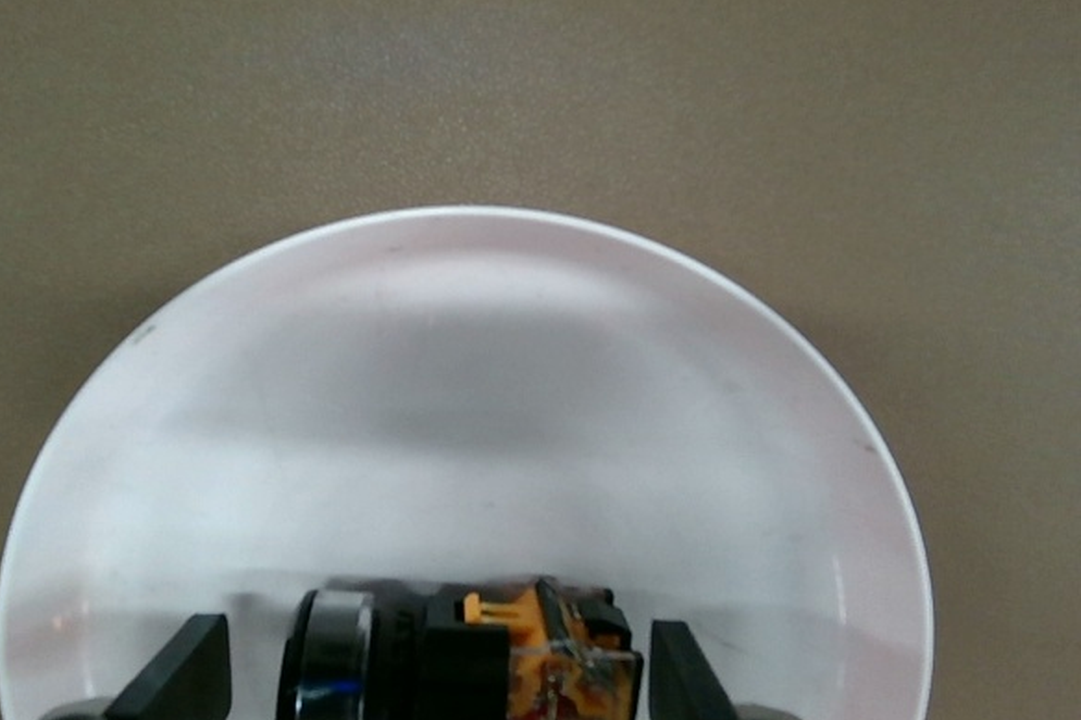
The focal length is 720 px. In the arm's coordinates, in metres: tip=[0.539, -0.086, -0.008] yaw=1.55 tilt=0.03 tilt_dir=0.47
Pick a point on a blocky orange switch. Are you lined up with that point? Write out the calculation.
Blocky orange switch: pixel (461, 709)
Going straight down, the gripper lands at: (445, 637)
Gap right in the picture ≈ 0.004 m
Gap up in the picture ≈ 0.002 m
Picture right, in the arm's axes = (cos(yaw), sin(yaw)) = (cos(1.55), sin(1.55)) = (0.021, 1.000)
Picture up, in the arm's axes = (-sin(yaw), cos(yaw)) = (-1.000, 0.021)
Move = gap right × picture right + gap up × picture up = 0.004 × (0.021, 1.000) + 0.002 × (-1.000, 0.021) = (-0.002, 0.004) m
Goal = tip + move = (0.539, -0.086) + (-0.002, 0.004) = (0.537, -0.082) m
Distance to move = √((-0.002)² + 0.004²) = 0.004 m
Lined up (within 0.02 m)? 0.004 < 0.02, so yes
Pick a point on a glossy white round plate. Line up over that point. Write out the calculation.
Glossy white round plate: pixel (454, 391)
Going straight down, the gripper lands at: (445, 637)
Gap right in the picture ≈ 0.003 m
Gap up in the picture ≈ 0.058 m
Picture right, in the arm's axes = (cos(yaw), sin(yaw)) = (cos(1.55), sin(1.55)) = (0.021, 1.000)
Picture up, in the arm's axes = (-sin(yaw), cos(yaw)) = (-1.000, 0.021)
Move = gap right × picture right + gap up × picture up = 0.003 × (0.021, 1.000) + 0.058 × (-1.000, 0.021) = (-0.058, 0.004) m
Goal = tip + move = (0.539, -0.086) + (-0.058, 0.004) = (0.481, -0.082) m
Distance to move = √((-0.058)² + 0.004²) = 0.058 m
Lined up before moving (within 0.02 m)? 0.058 ≥ 0.02, so no
